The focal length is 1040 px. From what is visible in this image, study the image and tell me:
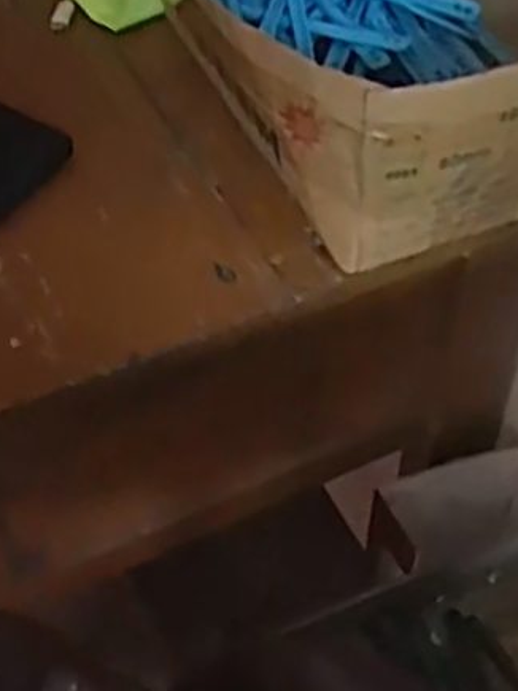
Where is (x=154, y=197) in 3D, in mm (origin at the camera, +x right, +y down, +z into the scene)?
(-54, -76, 551)

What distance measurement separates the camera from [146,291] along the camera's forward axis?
51.5 centimetres

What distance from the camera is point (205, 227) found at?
1.801 ft

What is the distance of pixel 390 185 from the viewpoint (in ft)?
1.558

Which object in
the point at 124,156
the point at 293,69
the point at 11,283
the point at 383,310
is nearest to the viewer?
the point at 293,69

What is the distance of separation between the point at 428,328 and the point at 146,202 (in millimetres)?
216

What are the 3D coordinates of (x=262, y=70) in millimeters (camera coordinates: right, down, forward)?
(1, -121, 479)

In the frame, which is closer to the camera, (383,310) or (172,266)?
(172,266)

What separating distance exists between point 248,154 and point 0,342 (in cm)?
17.8

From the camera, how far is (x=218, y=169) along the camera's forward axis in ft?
1.882

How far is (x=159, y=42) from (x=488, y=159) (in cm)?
23.5

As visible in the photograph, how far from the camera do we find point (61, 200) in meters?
0.547

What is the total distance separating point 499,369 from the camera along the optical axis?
709 millimetres

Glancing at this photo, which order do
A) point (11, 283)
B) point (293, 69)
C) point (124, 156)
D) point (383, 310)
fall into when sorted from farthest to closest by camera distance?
1. point (383, 310)
2. point (124, 156)
3. point (11, 283)
4. point (293, 69)

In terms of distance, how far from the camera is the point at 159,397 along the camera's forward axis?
52.8 centimetres

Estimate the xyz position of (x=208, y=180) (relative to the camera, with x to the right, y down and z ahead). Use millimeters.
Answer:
(-27, -87, 567)

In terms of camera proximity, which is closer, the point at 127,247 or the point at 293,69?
the point at 293,69

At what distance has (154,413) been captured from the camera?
21.09 inches

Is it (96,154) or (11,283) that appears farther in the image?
(96,154)

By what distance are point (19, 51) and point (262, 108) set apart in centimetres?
20.4

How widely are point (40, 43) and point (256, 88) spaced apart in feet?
0.648

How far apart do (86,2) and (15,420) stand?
280 millimetres

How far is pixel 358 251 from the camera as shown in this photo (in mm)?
501
